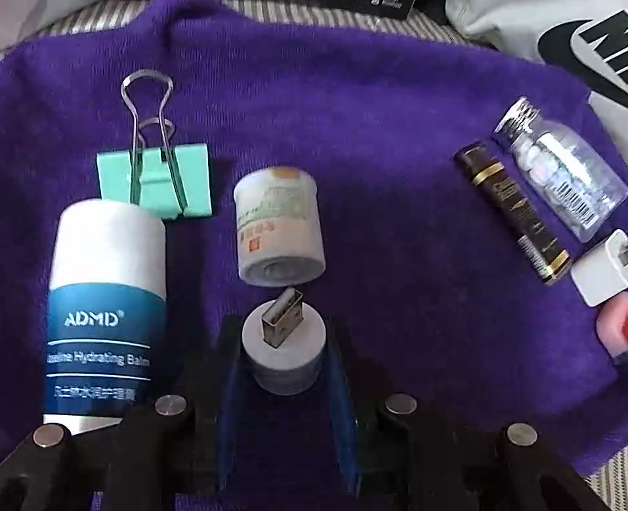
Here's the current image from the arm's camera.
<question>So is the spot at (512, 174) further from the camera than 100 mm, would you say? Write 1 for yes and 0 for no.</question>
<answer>1</answer>
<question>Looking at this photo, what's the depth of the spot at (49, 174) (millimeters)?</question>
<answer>Roughly 132 mm.</answer>
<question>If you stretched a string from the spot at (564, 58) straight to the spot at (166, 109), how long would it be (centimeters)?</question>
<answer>Roughly 25.3 cm.</answer>
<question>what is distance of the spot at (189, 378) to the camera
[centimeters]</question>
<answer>Its depth is about 8.5 cm.</answer>
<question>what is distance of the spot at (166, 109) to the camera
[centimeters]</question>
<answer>16.1 cm or so.</answer>
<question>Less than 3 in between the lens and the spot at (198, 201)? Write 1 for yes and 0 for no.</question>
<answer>0</answer>
